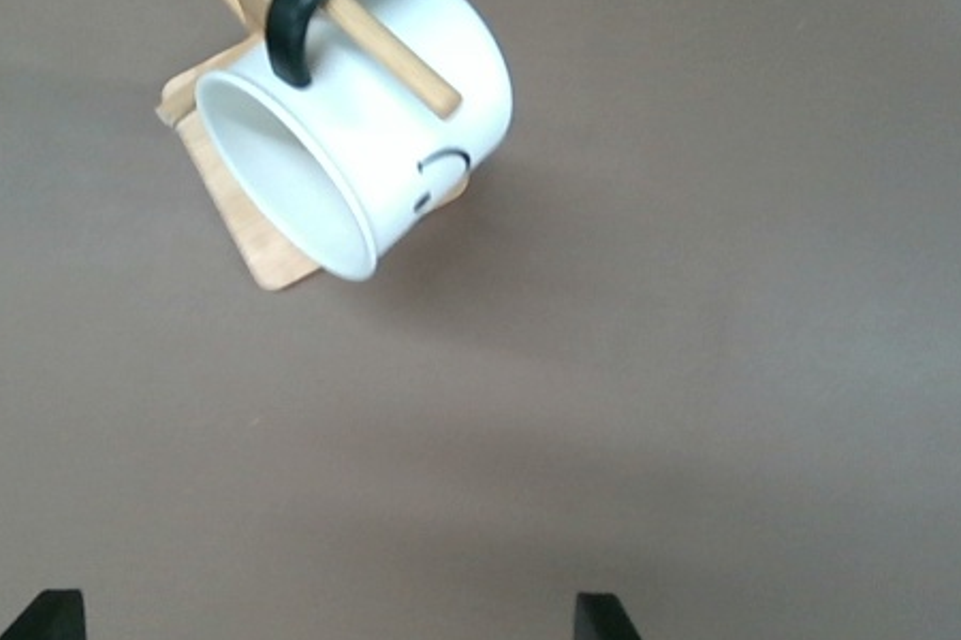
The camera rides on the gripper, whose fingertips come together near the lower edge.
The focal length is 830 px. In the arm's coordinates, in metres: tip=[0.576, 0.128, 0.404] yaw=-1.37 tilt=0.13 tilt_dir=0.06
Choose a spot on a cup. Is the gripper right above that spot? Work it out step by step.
Cup: at (359, 124)
Where the gripper would land: (359, 438)
Gap right in the picture ≈ 0.006 m
Gap up in the picture ≈ 0.134 m
Picture right, in the arm's axes = (cos(yaw), sin(yaw)) = (cos(-1.37), sin(-1.37)) = (0.199, -0.980)
Picture up, in the arm's axes = (-sin(yaw), cos(yaw)) = (0.980, 0.199)
Move = gap right * picture right + gap up * picture up = 0.006 * (0.199, -0.980) + 0.134 * (0.980, 0.199) = (0.133, 0.021) m
Goal = tip + move = (0.576, 0.128) + (0.133, 0.021) = (0.709, 0.149) m
Length of the move = sqrt(0.133^2 + 0.021^2) = 0.135 m
Lined up (within 0.02 m)? 0.135 >= 0.02, so no
